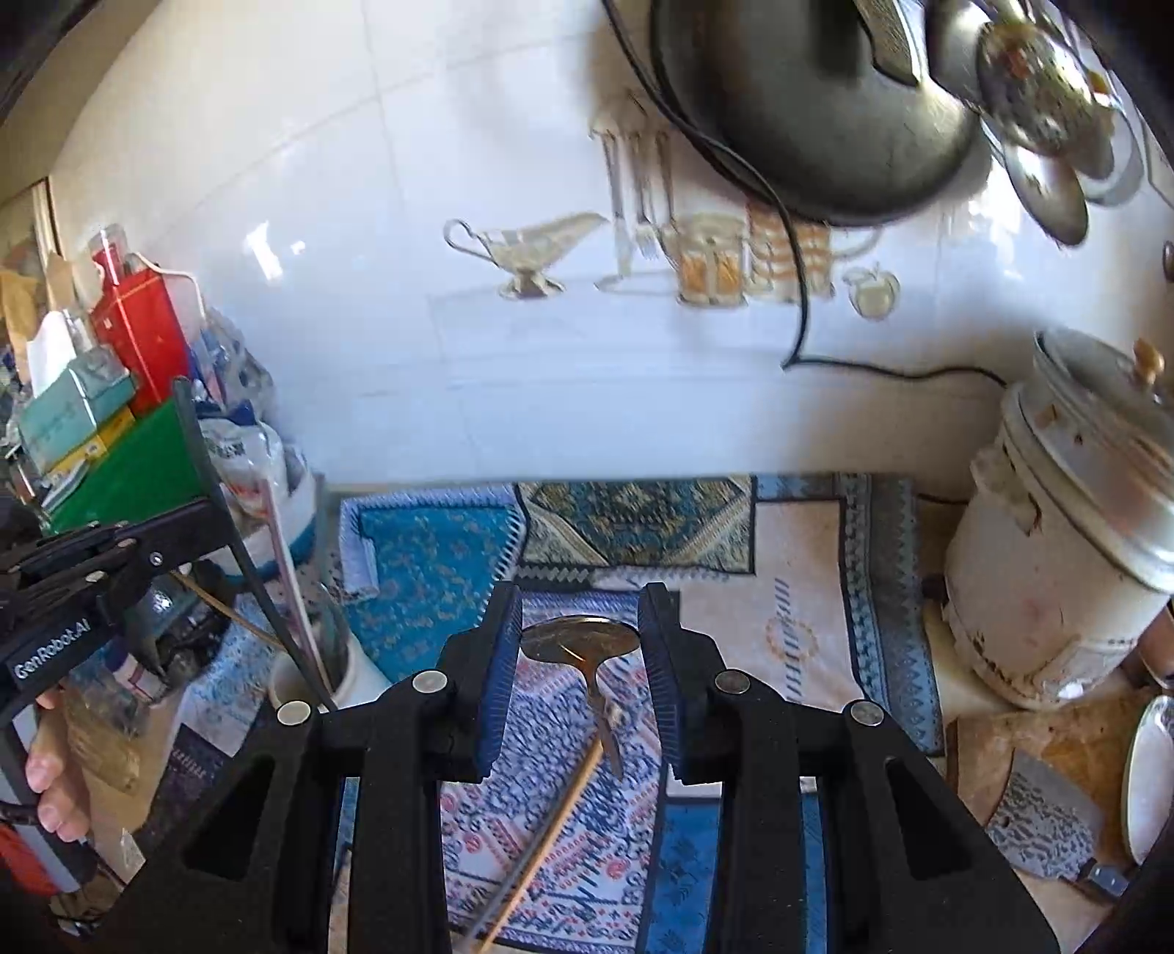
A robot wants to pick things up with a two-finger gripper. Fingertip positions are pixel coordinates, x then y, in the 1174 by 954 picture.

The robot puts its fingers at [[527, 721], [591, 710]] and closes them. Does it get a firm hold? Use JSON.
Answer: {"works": false, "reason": "slips"}

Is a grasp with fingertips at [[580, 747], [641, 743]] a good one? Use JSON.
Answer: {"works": true}

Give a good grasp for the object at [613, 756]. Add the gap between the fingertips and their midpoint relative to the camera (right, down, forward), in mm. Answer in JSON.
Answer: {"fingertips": [[588, 749], [631, 736]], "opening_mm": 35, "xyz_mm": [28, 200, 310]}

